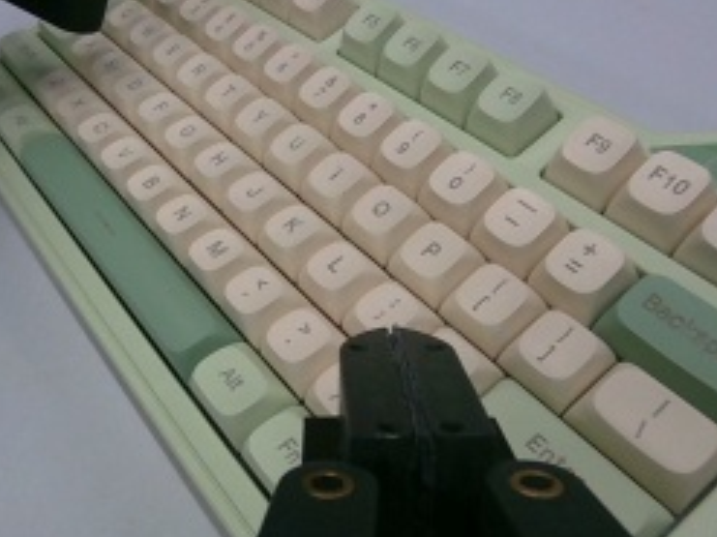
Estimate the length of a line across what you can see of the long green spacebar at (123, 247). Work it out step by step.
Actual size: about 1.7 cm
Opposite edges: (99, 268), (147, 229)
Size in pixels = sqrt((147 - 99)^2 + (268 - 229)^2) = 62 px
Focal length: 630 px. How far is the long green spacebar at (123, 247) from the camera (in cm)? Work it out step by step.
Depth = focal length * actual size / size in pixels = 630 * 1.7 / 62 = 17.3 cm
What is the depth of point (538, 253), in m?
0.14
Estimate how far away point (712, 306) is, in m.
0.12
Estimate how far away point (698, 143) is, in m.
0.15
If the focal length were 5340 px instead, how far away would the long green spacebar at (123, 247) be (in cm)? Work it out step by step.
Depth = focal length * actual size / size in pixels = 5340 * 1.7 / 62 = 146.4 cm
